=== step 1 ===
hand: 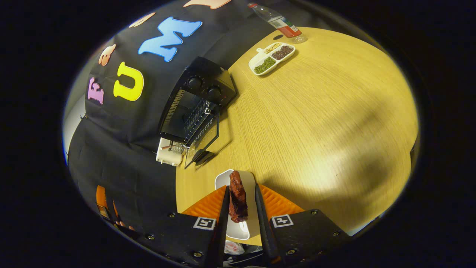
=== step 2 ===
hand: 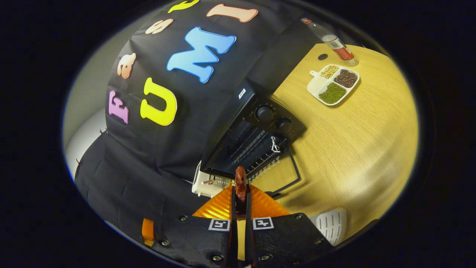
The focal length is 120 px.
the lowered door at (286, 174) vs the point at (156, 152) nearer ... the lowered door at (286, 174)
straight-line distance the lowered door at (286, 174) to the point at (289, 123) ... 15 cm
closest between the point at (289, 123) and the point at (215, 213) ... the point at (215, 213)
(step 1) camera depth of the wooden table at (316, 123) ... 14 cm
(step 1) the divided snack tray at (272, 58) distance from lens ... 25 cm
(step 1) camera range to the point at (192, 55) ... 44 cm
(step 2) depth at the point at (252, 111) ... 25 cm
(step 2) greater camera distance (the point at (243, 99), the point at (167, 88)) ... the point at (167, 88)
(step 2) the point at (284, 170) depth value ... 30 cm
